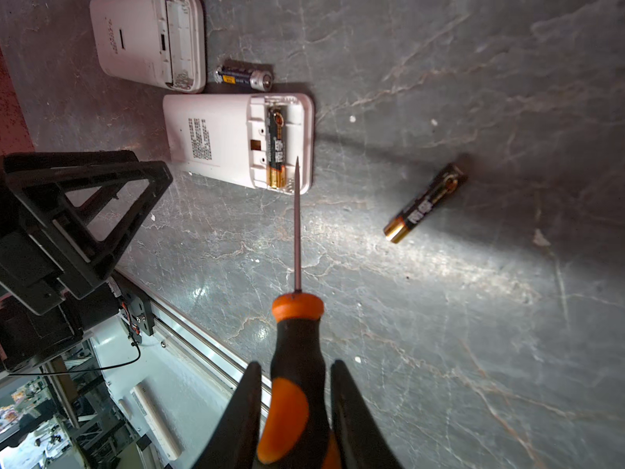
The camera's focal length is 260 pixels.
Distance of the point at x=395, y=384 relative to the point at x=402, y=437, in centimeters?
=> 4.1 cm
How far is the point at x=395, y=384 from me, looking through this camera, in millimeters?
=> 179 mm
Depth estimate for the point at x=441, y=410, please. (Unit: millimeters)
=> 167 mm
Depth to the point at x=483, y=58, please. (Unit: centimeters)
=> 10.5 cm
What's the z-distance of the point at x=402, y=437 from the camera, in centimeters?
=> 19.1 cm
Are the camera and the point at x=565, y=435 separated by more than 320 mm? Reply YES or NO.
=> NO
